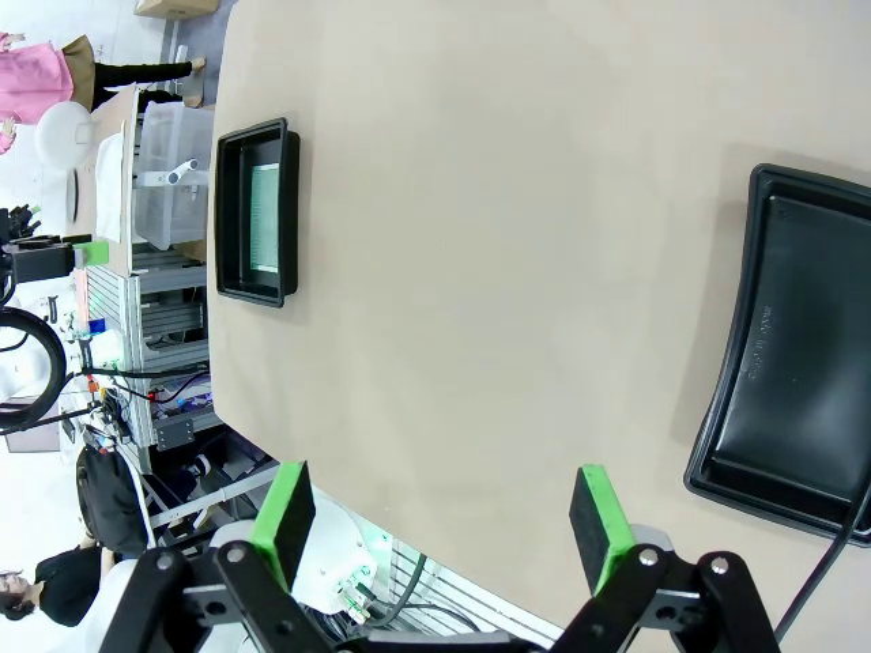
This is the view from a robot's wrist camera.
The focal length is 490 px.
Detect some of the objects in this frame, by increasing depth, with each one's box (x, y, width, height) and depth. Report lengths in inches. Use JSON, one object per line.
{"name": "small black plastic tray", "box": [685, 165, 186, 372], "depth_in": 9.4}
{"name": "small black plastic tray", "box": [215, 118, 84, 189], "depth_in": 19.0}
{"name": "clear plastic bin", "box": [135, 103, 79, 147], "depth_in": 53.4}
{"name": "black backpack", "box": [76, 446, 72, 110], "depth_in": 53.5}

